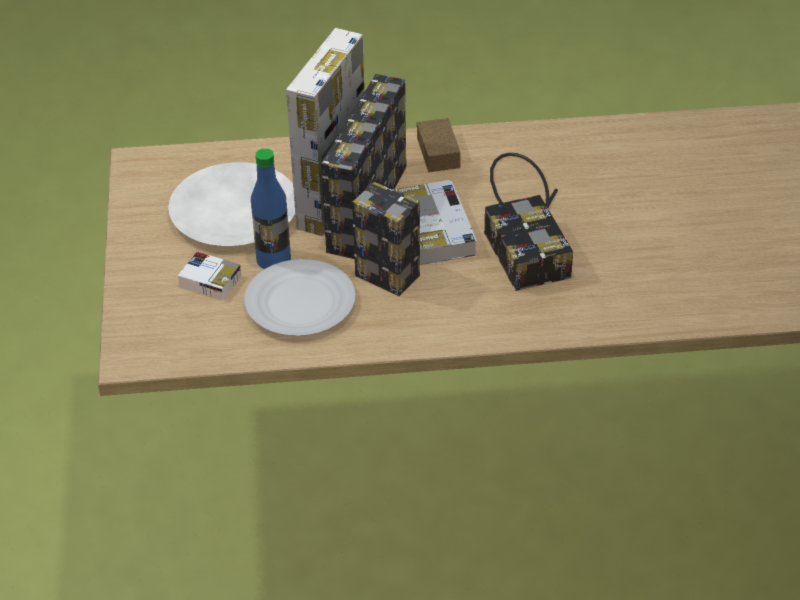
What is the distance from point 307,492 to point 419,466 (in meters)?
0.24

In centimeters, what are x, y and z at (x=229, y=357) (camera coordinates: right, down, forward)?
(-27.7, 9.3, 270.4)

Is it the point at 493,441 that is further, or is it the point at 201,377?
the point at 493,441

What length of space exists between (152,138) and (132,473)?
1.15 meters

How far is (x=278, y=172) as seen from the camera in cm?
301.5

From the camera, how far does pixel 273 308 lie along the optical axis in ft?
9.12

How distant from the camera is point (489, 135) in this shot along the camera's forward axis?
10.235 ft

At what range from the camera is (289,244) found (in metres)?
2.85

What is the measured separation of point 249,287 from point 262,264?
0.07 m

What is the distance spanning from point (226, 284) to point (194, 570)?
0.80 meters

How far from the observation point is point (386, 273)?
9.140 feet

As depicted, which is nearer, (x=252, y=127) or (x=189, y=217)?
(x=189, y=217)

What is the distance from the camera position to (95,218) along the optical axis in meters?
4.13

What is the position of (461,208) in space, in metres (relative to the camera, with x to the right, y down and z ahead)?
(0.108, -0.160, 2.915)

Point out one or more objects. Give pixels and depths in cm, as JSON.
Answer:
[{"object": "book", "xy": [441, 222], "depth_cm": 288.9}, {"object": "box", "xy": [386, 238], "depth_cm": 273.1}]

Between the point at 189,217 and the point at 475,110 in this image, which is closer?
the point at 189,217

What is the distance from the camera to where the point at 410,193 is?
2.95 m

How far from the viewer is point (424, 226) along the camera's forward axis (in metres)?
2.88
